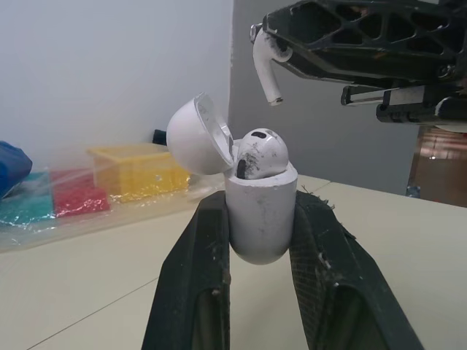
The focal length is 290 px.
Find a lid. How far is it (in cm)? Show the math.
Position in the image: (200, 141)
Edge pixels: (179, 109), (220, 172)
Size in pixels = √((220 − 179)² + (172 − 109)²) = 75 px
Real size ≈ 2.0 cm
Depth = focal length × real size ÷ size in pixels = 290 × 2.0 ÷ 75 = 7.7 cm
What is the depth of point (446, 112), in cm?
9.4
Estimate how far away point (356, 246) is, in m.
0.066
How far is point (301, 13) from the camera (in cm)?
7.6
